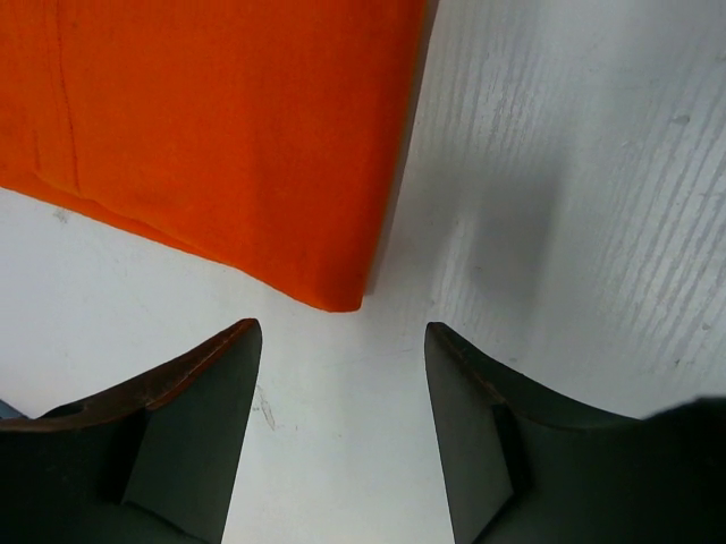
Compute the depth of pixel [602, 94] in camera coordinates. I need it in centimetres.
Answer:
13.6 centimetres
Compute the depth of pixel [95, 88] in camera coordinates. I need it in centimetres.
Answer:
19.3 centimetres
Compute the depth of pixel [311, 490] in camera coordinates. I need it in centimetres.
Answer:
25.3 centimetres
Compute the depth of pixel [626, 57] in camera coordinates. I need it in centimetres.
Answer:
13.0 centimetres
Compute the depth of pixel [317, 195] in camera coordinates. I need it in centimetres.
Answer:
17.6 centimetres
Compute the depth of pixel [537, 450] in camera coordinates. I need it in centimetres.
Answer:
6.2 centimetres
